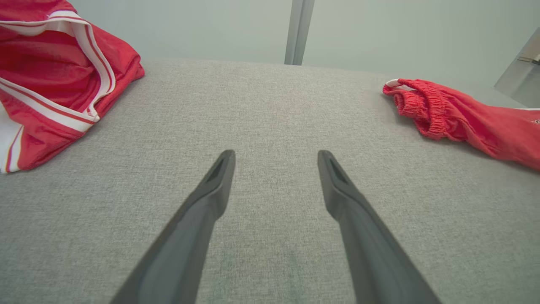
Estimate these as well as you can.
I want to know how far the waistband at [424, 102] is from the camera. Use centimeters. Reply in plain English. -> Relative to the camera, the waistband at [424, 102] sits at a depth of 26 cm.
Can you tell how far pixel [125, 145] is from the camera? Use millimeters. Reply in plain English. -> Pixel [125, 145] is at a depth of 209 mm.
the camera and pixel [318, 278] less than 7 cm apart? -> nope
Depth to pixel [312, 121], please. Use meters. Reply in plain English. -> The camera sees pixel [312, 121] at a depth of 0.27 m.
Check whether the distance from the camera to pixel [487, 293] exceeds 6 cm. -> yep
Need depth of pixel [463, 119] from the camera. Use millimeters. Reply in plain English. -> Pixel [463, 119] lies at roughly 244 mm from the camera.
